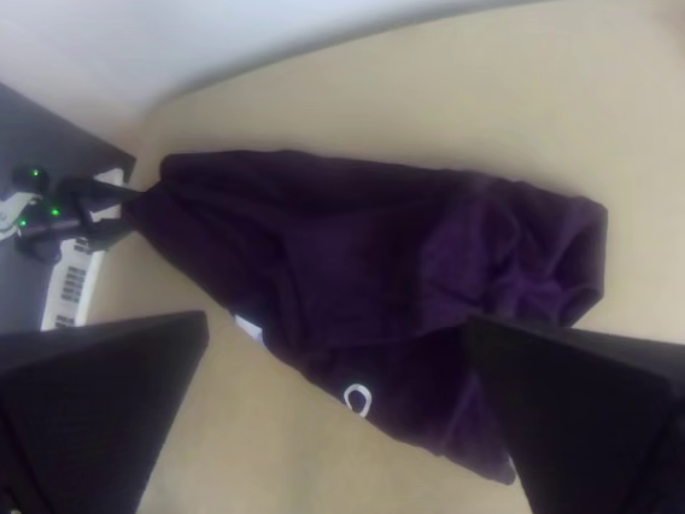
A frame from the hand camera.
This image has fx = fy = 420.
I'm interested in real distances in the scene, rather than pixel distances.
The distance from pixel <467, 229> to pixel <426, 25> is 0.312 meters.
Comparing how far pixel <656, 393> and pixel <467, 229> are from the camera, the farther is pixel <467, 229>.
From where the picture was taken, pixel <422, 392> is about 0.277 meters away.
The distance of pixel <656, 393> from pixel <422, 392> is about 0.249 meters.
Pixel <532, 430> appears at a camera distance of 0.074 meters.
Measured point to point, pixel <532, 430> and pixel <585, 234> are 0.224 meters apart.
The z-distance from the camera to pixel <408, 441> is 0.281 meters.
